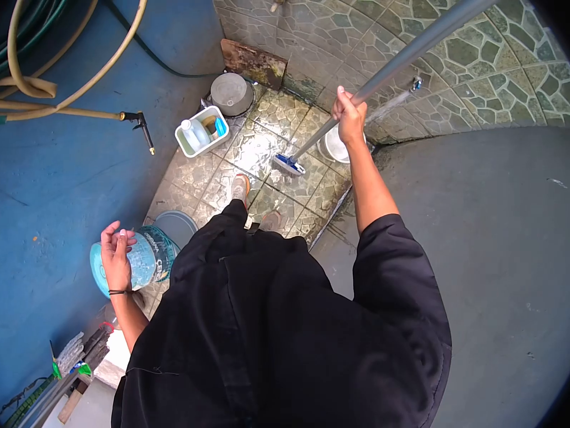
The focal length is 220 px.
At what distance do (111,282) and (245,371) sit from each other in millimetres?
318

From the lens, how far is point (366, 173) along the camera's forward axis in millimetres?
394

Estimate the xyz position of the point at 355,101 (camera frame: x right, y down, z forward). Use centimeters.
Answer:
(13.2, -20.6, 35.3)

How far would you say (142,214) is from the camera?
4.137ft

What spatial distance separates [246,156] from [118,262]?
1.121 metres

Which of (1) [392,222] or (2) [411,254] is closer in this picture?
(2) [411,254]

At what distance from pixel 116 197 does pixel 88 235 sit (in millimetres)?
240

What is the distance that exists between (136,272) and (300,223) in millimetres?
1030

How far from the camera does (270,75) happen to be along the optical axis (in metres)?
1.057

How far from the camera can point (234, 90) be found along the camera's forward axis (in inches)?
40.66

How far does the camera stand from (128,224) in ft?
3.663

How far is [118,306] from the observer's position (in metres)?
0.286

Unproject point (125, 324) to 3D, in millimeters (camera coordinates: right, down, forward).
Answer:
(-286, 201, 284)

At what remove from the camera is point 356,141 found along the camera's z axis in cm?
39.7

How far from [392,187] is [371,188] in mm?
659

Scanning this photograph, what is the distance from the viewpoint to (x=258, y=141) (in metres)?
1.300

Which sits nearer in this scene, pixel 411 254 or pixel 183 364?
pixel 183 364

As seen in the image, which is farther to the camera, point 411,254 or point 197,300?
point 411,254

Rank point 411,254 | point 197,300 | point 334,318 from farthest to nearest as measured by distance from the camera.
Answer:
1. point 411,254
2. point 197,300
3. point 334,318

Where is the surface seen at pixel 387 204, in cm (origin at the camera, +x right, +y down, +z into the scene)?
(19.0, -1.8, 37.5)

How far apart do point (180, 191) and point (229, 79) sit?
77.2cm

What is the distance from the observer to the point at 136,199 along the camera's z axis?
3.572 feet

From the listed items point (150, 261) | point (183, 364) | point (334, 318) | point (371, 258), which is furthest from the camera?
point (150, 261)
